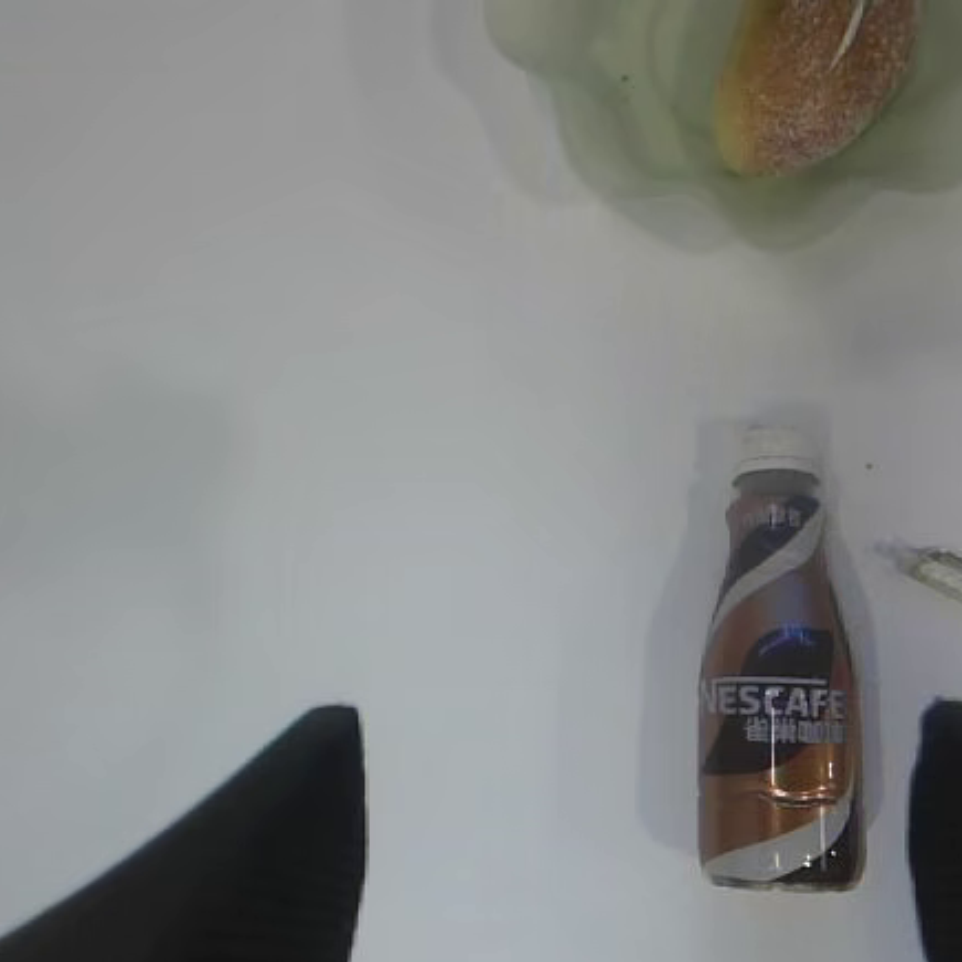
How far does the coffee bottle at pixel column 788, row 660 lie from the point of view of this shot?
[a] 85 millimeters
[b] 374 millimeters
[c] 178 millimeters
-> b
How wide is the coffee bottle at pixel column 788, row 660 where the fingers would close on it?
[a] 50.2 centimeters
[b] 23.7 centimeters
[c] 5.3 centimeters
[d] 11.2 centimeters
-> c
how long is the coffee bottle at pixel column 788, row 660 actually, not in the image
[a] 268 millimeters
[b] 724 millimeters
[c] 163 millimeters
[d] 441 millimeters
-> c
